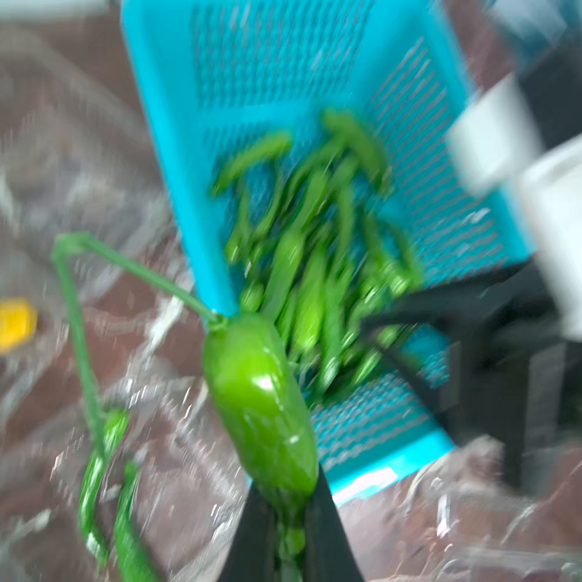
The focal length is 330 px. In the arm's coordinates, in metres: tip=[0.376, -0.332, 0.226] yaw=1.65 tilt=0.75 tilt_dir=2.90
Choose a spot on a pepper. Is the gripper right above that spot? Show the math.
Pepper: pixel (275, 144)
Spot straight below the gripper: (224, 406)
Gap right in the picture ≈ 0.040 m
Gap up in the picture ≈ 0.240 m
Picture right, in the arm's axes = (cos(yaw), sin(yaw)) = (cos(1.65), sin(1.65)) = (-0.079, 0.997)
Picture up, in the arm's axes = (-sin(yaw), cos(yaw)) = (-0.997, -0.079)
Move = gap right × picture right + gap up × picture up = 0.040 × (-0.079, 0.997) + 0.240 × (-0.997, -0.079) = (-0.242, 0.021) m
New position = tip + move = (0.376, -0.332) + (-0.242, 0.021) = (0.134, -0.311) m
Distance to move = √((-0.242)² + 0.021²) = 0.243 m
Lined up (within 0.02 m)? 0.243 ≥ 0.02, so no
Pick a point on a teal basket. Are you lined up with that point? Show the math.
Teal basket: pixel (242, 67)
Spot straight below the gripper: (224, 406)
Gap right in the picture ≈ 0.000 m
Gap up in the picture ≈ 0.283 m
Picture right, in the arm's axes = (cos(yaw), sin(yaw)) = (cos(1.65), sin(1.65)) = (-0.079, 0.997)
Picture up, in the arm's axes = (-sin(yaw), cos(yaw)) = (-0.997, -0.079)
Move = gap right × picture right + gap up × picture up = 0.000 × (-0.079, 0.997) + 0.283 × (-0.997, -0.079) = (-0.282, -0.022) m
New position = tip + move = (0.376, -0.332) + (-0.282, -0.022) = (0.094, -0.354) m
Distance to move = √((-0.282)² + (-0.022)²) = 0.283 m
Lined up (within 0.02 m)? 0.283 ≥ 0.02, so no
